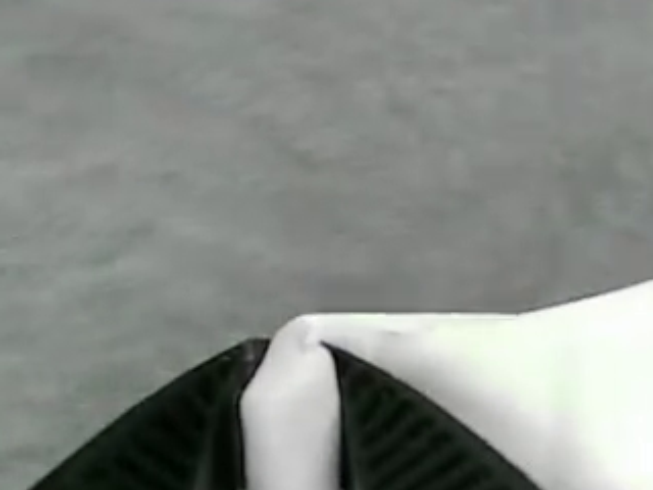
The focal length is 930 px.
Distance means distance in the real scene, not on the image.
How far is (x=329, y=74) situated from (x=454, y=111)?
0.05 m

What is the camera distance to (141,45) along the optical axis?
28.2 centimetres

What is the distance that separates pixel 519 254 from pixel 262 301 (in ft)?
0.32

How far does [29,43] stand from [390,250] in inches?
4.90

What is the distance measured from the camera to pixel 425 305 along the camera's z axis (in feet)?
0.96

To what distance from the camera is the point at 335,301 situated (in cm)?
27.9

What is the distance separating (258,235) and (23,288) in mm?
69

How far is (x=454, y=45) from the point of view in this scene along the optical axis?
0.34m

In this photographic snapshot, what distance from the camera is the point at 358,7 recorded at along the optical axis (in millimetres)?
327

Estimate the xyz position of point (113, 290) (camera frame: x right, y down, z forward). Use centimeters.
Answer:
(-5.7, 1.2, 25.0)

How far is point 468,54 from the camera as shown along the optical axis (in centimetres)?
34.2

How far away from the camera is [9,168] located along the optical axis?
0.821 ft

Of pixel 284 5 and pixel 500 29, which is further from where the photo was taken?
pixel 500 29

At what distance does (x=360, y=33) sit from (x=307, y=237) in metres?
0.08

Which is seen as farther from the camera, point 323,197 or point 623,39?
point 623,39

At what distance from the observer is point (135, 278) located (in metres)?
0.25

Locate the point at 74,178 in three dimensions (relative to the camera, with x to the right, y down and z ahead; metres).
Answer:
(-0.070, -0.018, 0.257)

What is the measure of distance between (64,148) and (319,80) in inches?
3.54

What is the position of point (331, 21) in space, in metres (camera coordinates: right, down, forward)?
(0.002, -0.077, 0.319)

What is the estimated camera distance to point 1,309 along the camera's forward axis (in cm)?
23.6

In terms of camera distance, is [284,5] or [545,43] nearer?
[284,5]
